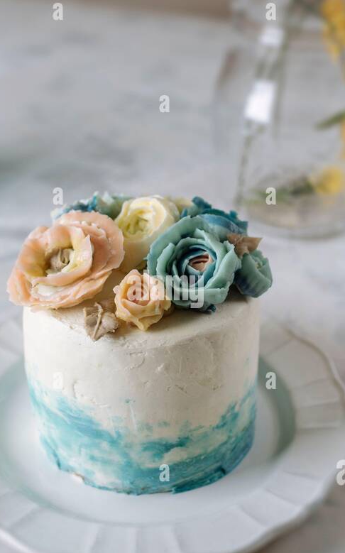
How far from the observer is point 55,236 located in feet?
2.24

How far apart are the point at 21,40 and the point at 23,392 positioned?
3.22 feet

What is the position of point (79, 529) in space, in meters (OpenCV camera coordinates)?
(-0.07, 0.19, 0.65)

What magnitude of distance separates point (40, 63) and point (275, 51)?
62 centimetres

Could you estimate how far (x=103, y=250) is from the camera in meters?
0.66

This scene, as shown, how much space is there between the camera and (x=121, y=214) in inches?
28.2

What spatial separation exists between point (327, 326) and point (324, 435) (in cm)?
24

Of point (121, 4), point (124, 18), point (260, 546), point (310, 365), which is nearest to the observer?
point (260, 546)

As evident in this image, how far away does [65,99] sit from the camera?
144 centimetres

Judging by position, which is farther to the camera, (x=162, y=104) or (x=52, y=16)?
(x=52, y=16)

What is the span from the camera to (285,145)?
108 centimetres

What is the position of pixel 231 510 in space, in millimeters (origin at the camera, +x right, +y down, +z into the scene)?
(44, 175, 662)

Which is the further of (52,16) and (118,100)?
(52,16)

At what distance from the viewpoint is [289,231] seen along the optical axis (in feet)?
3.57

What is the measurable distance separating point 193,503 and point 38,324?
0.18 meters

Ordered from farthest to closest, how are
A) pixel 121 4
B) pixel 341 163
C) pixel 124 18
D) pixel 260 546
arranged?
pixel 121 4 > pixel 124 18 > pixel 341 163 > pixel 260 546

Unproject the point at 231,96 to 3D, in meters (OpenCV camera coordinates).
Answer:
(0.07, -0.22, 1.09)

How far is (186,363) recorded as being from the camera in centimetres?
66

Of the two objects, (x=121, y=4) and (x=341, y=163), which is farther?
(x=121, y=4)

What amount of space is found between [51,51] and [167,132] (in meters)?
0.37

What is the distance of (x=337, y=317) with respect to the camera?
0.96 meters

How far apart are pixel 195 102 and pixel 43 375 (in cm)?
81

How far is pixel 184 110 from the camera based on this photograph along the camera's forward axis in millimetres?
1393
